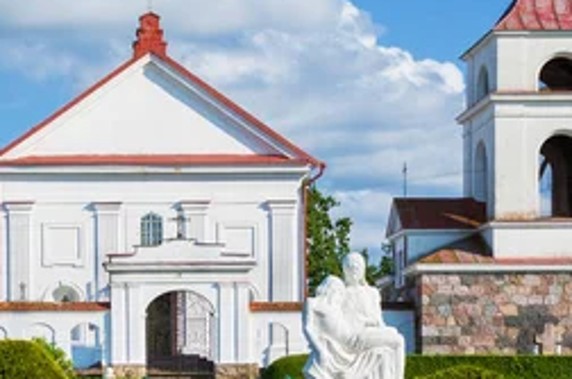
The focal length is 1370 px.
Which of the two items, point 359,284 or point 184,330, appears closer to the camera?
point 359,284

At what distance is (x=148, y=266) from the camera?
38.2 meters

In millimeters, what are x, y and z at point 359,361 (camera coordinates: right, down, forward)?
(1036, 2430, 19382)

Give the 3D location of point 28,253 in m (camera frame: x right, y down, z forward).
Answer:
(-8.23, 2.02, 43.33)

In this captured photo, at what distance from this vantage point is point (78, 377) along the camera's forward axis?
117 ft

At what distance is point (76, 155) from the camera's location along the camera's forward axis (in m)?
44.4

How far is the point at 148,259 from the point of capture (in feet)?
126

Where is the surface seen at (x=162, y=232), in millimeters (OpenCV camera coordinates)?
(-4002, 1391, 44279)

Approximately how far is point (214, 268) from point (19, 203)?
8.39 metres

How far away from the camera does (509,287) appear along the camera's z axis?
39.0 m

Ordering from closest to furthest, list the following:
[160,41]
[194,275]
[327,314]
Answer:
[327,314] < [194,275] < [160,41]

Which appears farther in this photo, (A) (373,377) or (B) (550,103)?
(B) (550,103)

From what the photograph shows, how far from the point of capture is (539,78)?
41063 millimetres

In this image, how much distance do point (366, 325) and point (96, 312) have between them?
66.2 ft

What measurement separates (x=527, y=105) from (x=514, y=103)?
394mm

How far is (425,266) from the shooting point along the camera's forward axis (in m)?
38.6

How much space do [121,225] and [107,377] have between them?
29.1 ft

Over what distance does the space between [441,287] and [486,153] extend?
15.1ft

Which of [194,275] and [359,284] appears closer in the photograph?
[359,284]

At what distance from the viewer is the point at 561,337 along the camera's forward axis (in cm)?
3893

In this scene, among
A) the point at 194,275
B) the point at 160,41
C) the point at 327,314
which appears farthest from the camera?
the point at 160,41

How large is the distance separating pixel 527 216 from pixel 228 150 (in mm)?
10570

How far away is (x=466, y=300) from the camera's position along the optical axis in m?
38.9
